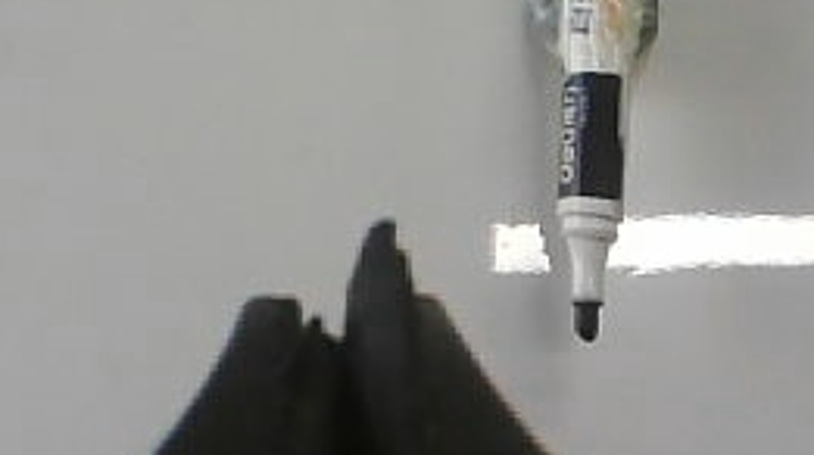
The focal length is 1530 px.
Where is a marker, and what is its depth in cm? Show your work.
Location: (606, 1)
Edge pixels: (556, 45), (647, 45)
Size in pixels = 647 - 556 = 91 px
Real size ≈ 2.1 cm
Depth = focal length × real size / size in pixels = 1530 × 2.1 / 91 = 35.3 cm
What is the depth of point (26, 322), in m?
0.359
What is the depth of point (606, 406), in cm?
35.1
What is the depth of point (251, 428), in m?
0.100
